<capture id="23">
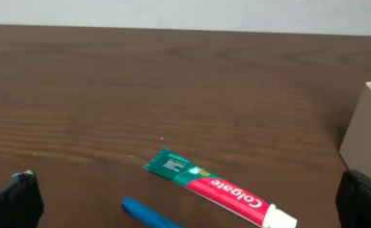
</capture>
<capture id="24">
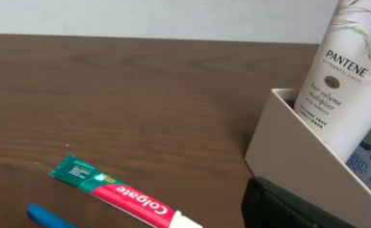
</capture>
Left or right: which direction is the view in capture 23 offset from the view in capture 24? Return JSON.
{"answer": "left"}
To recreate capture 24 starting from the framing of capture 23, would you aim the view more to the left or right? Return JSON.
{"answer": "right"}
